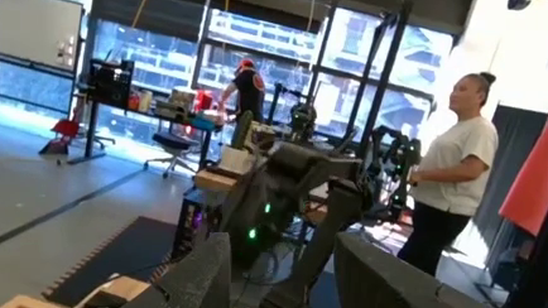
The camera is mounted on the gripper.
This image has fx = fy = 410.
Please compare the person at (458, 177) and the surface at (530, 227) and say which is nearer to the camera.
The person at (458, 177)

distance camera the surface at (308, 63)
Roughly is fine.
About 4.9 meters

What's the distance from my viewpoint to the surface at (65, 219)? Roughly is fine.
About 3.0 meters

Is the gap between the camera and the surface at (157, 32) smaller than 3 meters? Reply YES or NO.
NO

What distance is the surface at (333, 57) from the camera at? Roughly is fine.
About 4.9 meters

